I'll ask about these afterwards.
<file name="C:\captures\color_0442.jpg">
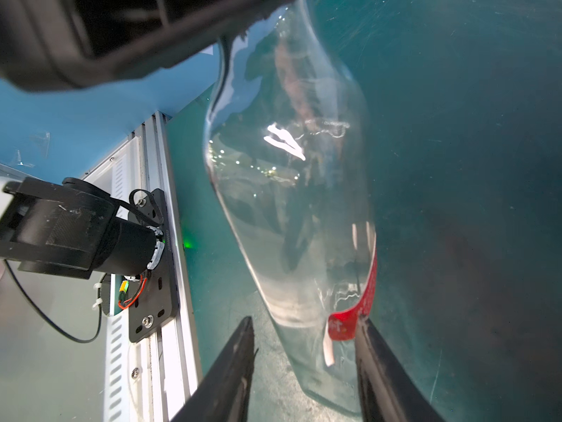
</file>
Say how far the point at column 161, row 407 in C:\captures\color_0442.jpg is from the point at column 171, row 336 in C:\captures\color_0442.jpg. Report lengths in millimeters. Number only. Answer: 62
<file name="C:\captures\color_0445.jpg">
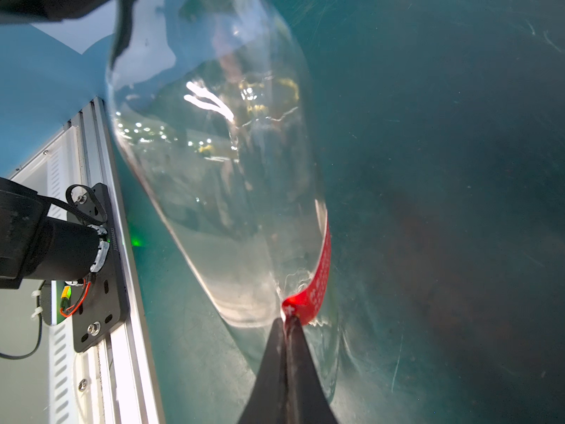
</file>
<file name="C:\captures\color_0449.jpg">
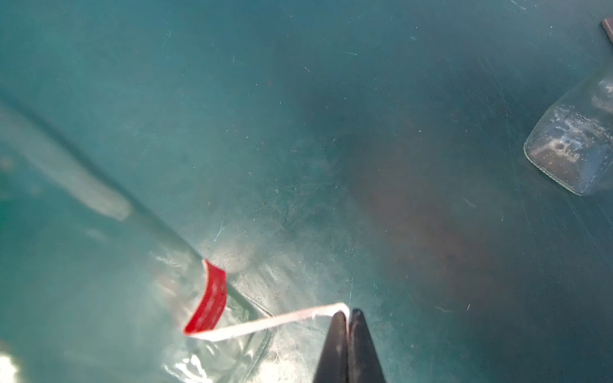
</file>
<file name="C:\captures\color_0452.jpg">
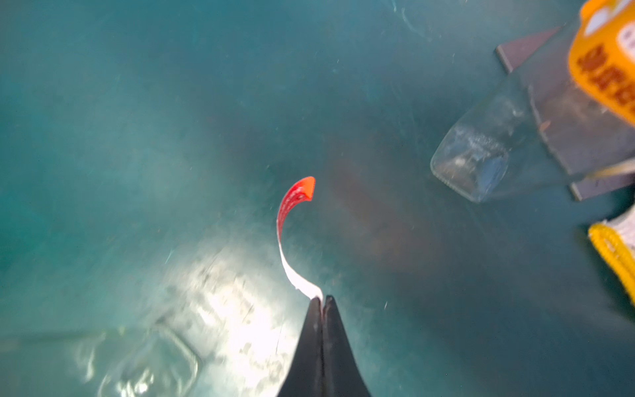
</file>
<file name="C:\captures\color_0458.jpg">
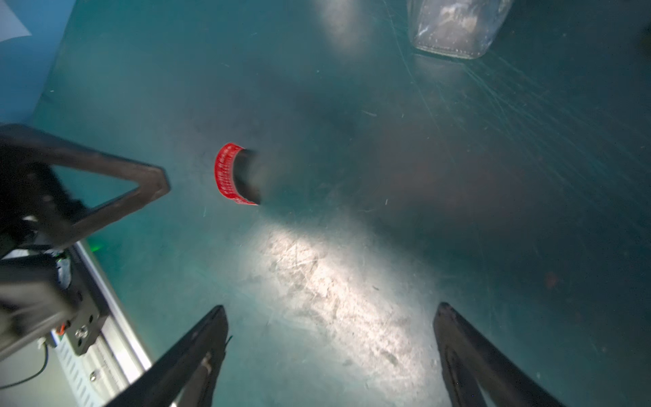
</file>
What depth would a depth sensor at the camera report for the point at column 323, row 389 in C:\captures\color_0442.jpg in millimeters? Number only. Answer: 205
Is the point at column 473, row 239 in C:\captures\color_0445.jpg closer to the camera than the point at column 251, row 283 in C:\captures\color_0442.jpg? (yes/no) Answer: Yes
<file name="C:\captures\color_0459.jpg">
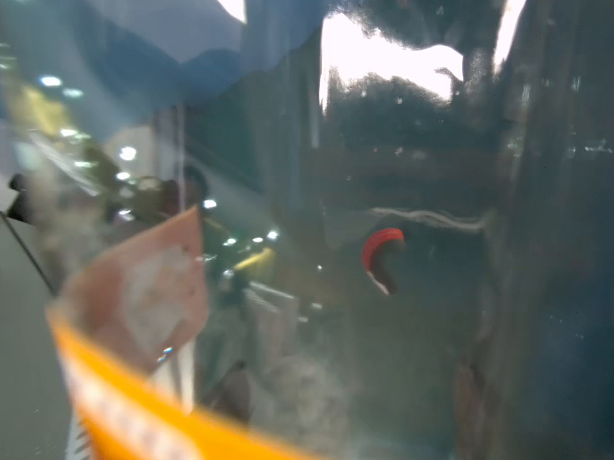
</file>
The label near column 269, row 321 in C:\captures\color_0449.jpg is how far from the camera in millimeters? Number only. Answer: 205
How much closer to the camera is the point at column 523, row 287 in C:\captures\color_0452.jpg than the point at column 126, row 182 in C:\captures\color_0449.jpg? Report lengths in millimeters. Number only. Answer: 76
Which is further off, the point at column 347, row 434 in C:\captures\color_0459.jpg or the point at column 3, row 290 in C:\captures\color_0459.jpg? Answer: point at column 3, row 290 in C:\captures\color_0459.jpg
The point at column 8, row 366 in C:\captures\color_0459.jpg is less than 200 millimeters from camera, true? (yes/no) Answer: No
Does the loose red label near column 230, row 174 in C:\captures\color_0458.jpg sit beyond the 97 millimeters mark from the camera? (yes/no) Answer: Yes
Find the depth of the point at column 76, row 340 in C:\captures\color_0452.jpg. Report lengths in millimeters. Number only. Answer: 177
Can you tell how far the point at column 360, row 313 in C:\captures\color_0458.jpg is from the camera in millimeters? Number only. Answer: 170
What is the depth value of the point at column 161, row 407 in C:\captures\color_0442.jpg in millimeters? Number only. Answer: 272
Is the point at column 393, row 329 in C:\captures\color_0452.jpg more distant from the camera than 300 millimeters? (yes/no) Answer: No
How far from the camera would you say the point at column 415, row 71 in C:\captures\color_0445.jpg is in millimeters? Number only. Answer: 240
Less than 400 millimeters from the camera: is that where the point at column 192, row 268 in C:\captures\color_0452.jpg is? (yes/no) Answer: Yes
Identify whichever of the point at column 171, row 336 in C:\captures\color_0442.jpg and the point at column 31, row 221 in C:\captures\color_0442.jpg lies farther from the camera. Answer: point at column 171, row 336 in C:\captures\color_0442.jpg
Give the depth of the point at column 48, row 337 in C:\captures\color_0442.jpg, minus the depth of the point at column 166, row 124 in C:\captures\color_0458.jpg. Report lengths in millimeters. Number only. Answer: 145
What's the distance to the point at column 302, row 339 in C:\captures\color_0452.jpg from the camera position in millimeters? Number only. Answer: 71
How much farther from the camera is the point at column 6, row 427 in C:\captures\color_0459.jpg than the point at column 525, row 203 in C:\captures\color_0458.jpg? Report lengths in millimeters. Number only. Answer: 285
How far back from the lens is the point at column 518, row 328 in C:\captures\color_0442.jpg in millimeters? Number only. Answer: 159
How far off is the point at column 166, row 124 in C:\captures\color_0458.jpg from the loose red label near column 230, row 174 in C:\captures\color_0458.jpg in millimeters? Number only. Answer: 120
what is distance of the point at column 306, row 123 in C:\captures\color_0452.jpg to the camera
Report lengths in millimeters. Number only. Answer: 207
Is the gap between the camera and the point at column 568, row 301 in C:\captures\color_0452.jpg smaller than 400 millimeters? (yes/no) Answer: Yes
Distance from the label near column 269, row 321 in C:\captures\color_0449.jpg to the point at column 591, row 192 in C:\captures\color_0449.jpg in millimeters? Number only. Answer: 242
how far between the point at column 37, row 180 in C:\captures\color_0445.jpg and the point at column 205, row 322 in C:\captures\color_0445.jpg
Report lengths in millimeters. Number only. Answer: 449
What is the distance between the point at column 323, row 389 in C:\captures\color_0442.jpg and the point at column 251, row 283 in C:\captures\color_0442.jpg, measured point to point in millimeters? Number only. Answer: 118
